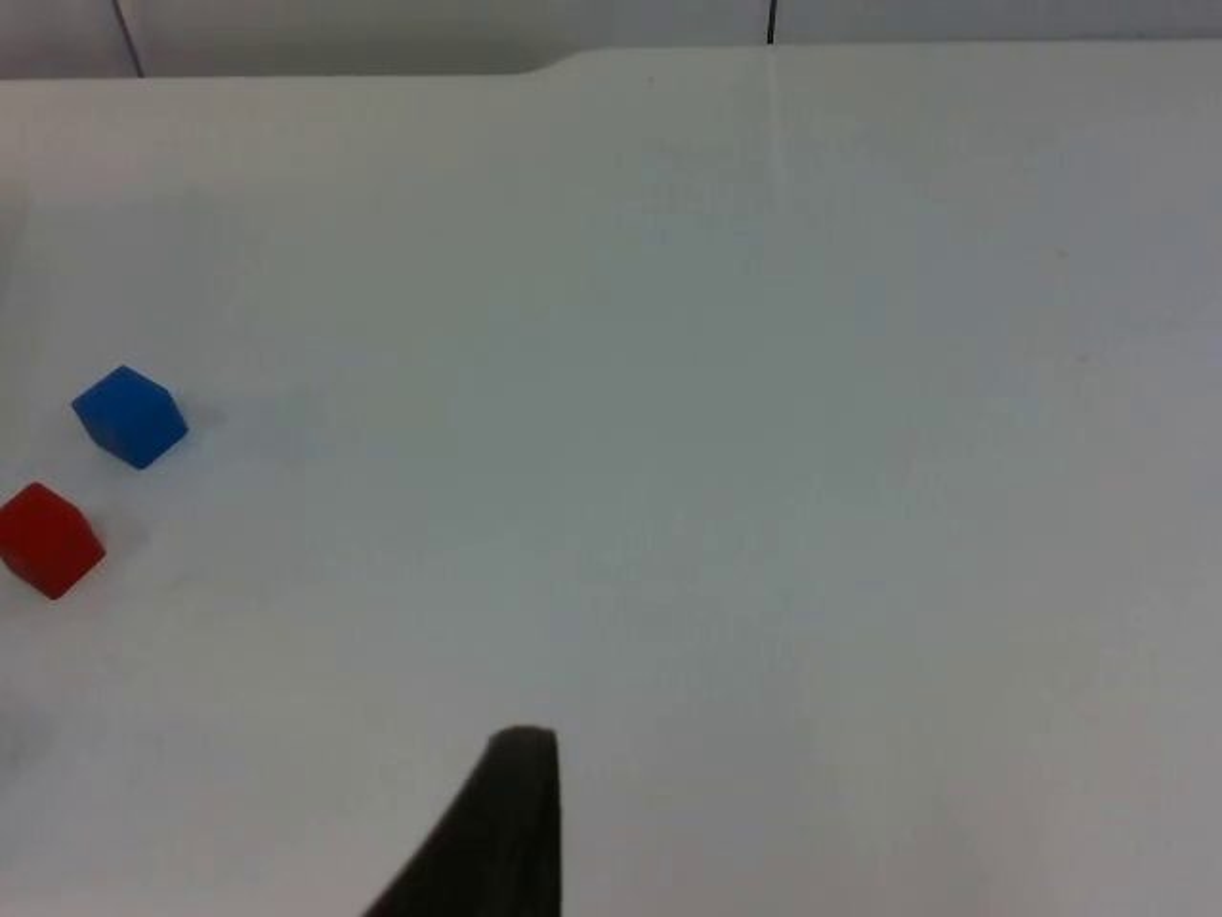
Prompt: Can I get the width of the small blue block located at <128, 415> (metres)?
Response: Approximately 0.039 metres.

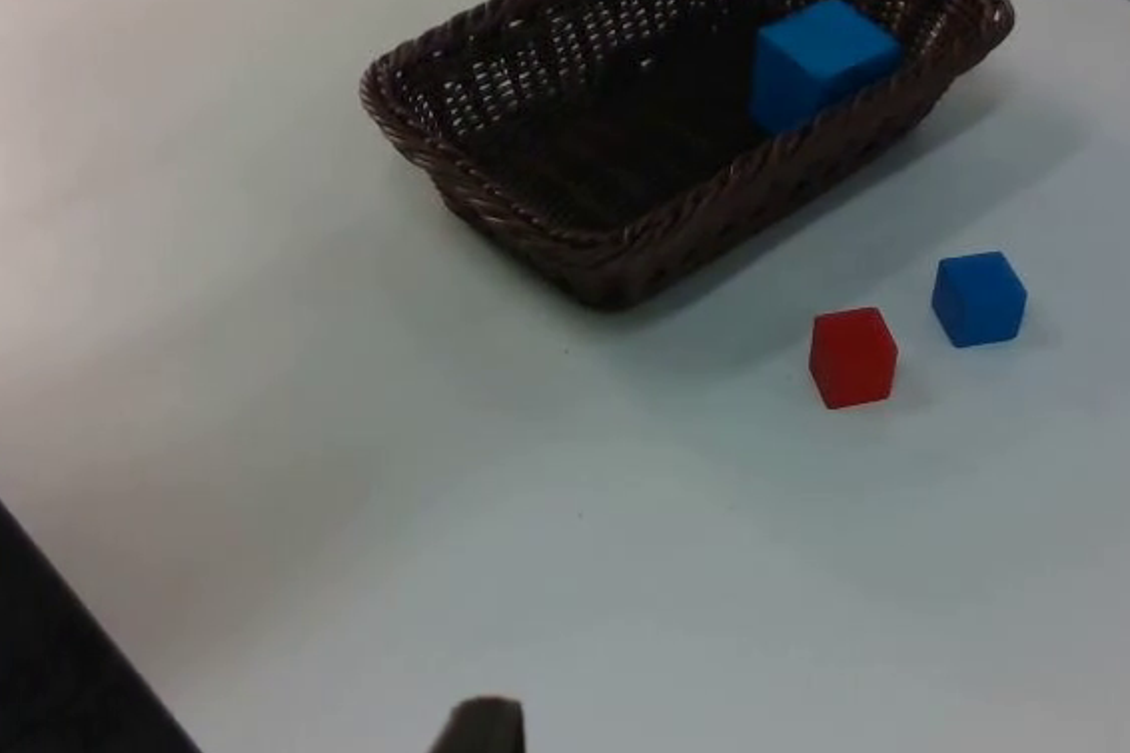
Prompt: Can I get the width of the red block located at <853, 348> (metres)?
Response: Approximately 0.039 metres.

